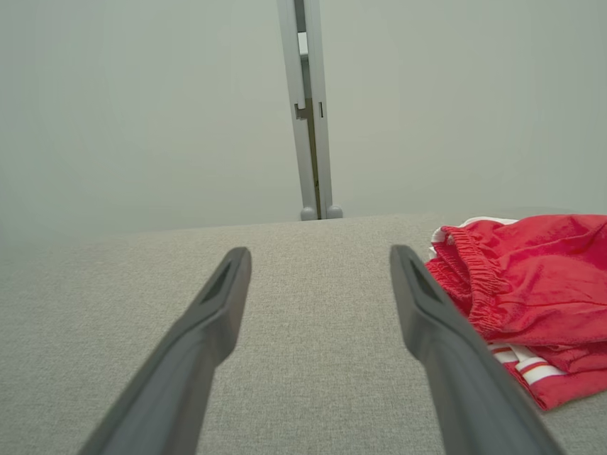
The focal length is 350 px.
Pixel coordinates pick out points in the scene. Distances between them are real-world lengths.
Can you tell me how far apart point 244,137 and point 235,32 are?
22.7 centimetres

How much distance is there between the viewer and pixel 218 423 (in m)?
0.250

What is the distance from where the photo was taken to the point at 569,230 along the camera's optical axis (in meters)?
0.315

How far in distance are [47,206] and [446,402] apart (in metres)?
1.178

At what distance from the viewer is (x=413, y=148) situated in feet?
2.744

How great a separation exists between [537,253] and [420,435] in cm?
19.6

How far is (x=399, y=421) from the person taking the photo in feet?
0.780

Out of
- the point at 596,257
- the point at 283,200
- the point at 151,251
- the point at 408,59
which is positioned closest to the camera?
the point at 596,257

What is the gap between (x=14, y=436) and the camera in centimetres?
25.8

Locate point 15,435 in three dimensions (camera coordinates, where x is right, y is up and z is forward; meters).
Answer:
(-0.220, -0.159, 0.259)

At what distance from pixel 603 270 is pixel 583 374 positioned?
0.099 metres

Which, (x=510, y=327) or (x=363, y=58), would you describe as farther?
(x=363, y=58)

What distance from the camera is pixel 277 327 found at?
12.76 inches

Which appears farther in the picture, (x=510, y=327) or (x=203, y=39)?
(x=203, y=39)

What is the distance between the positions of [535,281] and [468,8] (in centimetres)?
67.0

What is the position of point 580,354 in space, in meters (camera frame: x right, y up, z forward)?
(0.195, -0.089, 0.239)

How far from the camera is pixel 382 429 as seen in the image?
9.25 inches

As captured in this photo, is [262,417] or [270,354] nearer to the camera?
[262,417]

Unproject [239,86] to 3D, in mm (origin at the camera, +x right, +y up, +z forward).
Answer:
(-148, 327, 811)

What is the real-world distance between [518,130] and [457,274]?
65.1cm

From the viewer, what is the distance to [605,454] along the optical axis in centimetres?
20.2

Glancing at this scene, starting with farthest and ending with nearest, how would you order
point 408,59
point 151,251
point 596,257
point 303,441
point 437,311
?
point 408,59
point 151,251
point 596,257
point 303,441
point 437,311

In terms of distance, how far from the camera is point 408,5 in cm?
71.1
